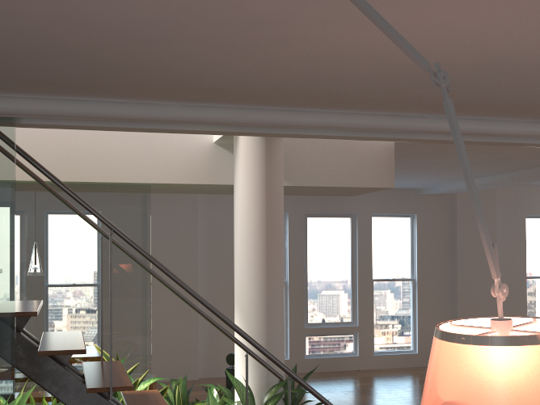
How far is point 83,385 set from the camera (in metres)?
3.23

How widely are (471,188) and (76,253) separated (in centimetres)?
436

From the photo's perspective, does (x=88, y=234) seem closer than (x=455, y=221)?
Yes

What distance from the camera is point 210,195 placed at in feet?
33.3

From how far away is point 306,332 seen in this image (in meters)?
10.4

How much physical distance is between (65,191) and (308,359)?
7866 millimetres

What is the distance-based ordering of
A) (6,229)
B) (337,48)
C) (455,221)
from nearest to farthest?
(337,48) < (6,229) < (455,221)

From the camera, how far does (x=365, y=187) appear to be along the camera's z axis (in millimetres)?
5668

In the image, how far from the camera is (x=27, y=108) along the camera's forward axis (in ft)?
8.78

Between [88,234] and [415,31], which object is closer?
[415,31]

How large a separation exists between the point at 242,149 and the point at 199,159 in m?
0.77

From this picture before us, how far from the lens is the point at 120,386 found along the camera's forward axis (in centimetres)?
305

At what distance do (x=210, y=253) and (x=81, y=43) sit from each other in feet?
26.8

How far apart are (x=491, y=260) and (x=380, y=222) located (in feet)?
32.3

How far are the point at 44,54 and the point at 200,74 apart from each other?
0.51 m

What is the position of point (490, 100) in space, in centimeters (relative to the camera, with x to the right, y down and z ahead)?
(86, -40, 285)

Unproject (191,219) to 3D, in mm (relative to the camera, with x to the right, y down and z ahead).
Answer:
(-1083, 237, 9930)

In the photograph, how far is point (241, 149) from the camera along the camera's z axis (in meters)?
4.63

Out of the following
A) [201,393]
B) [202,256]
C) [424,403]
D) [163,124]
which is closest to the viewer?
[424,403]

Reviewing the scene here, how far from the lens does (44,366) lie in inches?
126

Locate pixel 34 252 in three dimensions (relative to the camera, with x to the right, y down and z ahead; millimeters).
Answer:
(-1684, 358, 5083)

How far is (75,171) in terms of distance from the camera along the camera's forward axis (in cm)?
506
